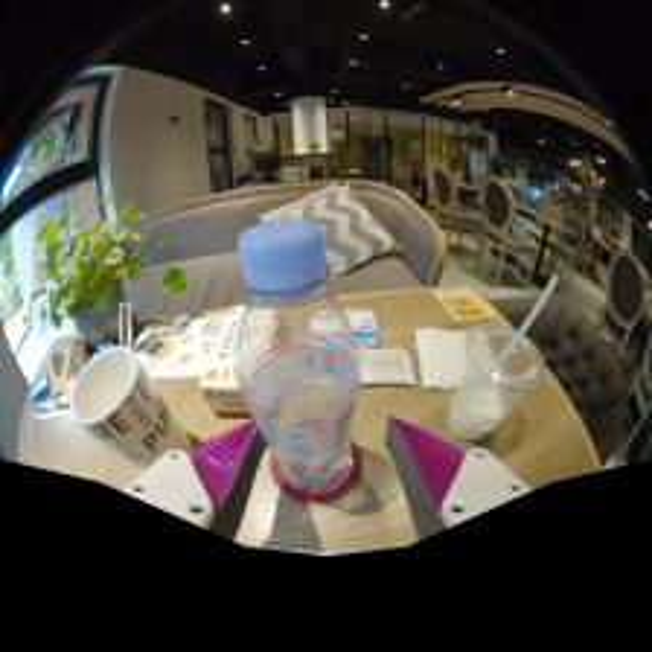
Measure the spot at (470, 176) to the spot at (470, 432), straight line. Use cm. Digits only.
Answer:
709.9
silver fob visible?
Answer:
No.
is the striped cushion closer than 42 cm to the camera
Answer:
No.
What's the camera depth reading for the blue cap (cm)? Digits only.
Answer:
8.0
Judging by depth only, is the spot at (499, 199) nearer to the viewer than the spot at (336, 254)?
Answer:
No.
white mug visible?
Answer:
Yes.
